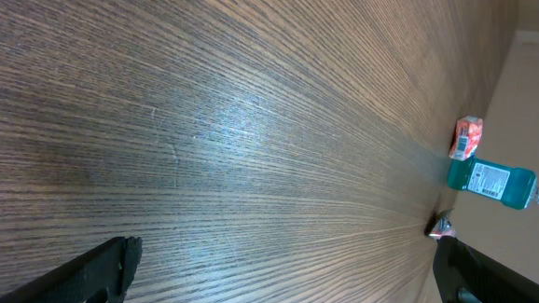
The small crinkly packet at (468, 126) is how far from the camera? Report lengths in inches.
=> 19.8 in
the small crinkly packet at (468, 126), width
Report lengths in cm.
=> 4.1 cm
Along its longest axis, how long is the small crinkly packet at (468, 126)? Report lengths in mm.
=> 75 mm
